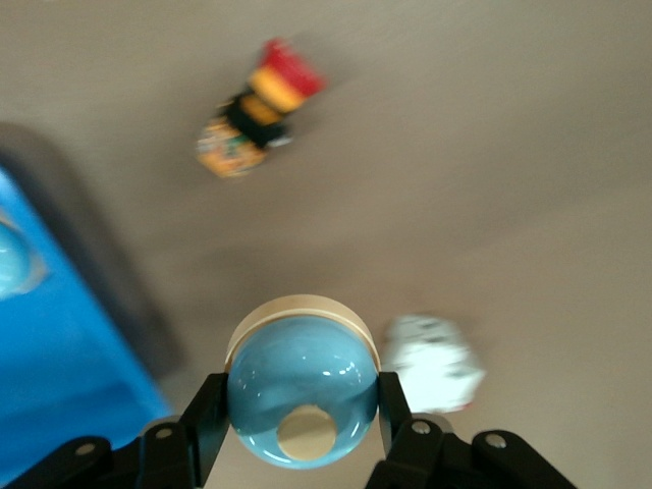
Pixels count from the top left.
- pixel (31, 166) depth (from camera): 25.4 cm
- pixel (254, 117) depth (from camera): 22.0 cm
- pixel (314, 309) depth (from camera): 14.8 cm
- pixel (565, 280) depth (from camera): 31.1 cm
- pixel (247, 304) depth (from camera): 30.8 cm
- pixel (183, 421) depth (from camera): 11.9 cm
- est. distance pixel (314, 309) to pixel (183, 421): 5.7 cm
